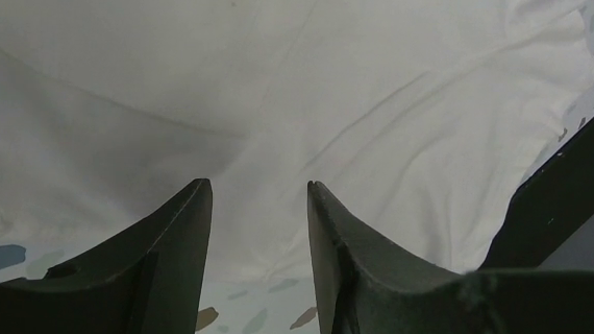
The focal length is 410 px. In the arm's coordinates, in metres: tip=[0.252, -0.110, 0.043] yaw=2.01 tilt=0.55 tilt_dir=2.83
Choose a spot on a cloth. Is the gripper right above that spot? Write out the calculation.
Cloth: at (264, 30)
Going straight down, the gripper lands at: (230, 143)
Error right in the image ≈ 0.016 m
Error up in the image ≈ 0.048 m
Image right, in the arm's axes = (cos(yaw), sin(yaw)) = (cos(2.01), sin(2.01)) = (-0.425, 0.905)
Image up, in the arm's axes = (-sin(yaw), cos(yaw)) = (-0.905, -0.425)
Move = error right · image right + error up · image up = 0.016 · (-0.425, 0.905) + 0.048 · (-0.905, -0.425) = (-0.050, -0.006) m
Goal = tip + move = (0.252, -0.110) + (-0.050, -0.006) = (0.202, -0.116) m
Length of the move = √((-0.050)² + (-0.006)²) = 0.050 m
Lined up (within 0.02 m)? 0.050 ≥ 0.02, so no
